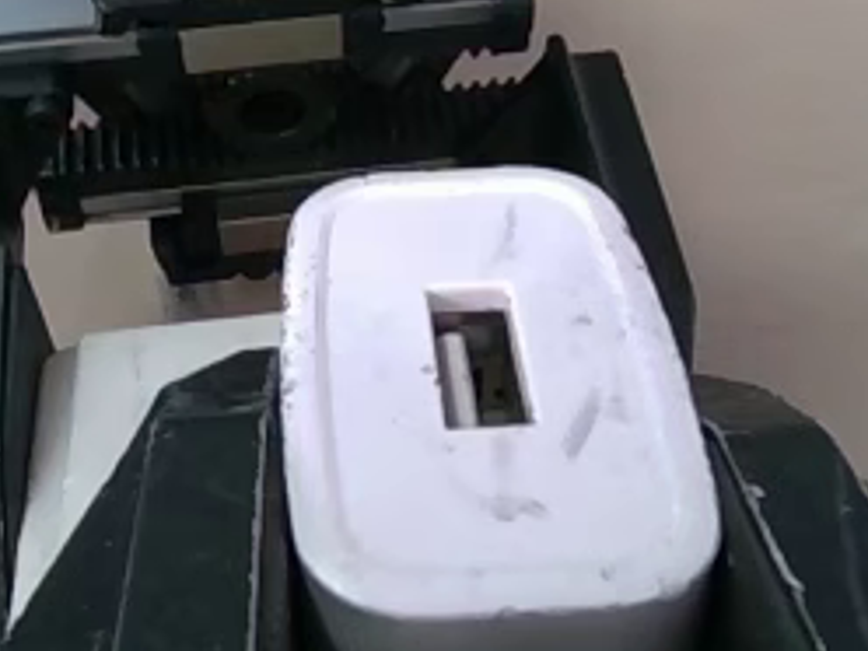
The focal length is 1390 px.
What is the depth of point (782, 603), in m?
0.065
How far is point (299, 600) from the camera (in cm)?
7.1
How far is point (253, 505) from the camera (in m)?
0.072
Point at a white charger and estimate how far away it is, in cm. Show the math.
Position in the image: (498, 488)
Edges: (312, 608), (703, 581)
Size in the image = √((703 - 312)² + (608 - 581)²) = 392 px
Physical size ≈ 1.9 cm
Depth = focal length · physical size / size in the image = 1390 · 1.9 / 392 = 6.7 cm
